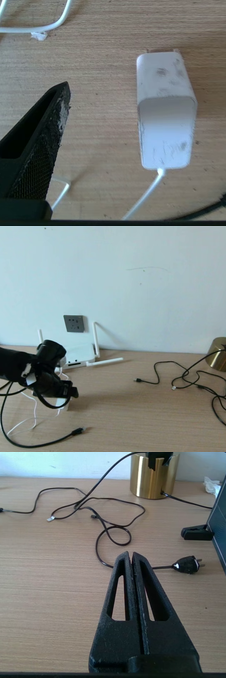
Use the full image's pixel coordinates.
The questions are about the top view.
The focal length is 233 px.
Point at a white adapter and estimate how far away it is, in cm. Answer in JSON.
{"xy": [167, 125], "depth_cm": 11.6}
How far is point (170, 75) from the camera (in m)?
0.122
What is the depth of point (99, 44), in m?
0.153
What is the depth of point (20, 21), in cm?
14.5
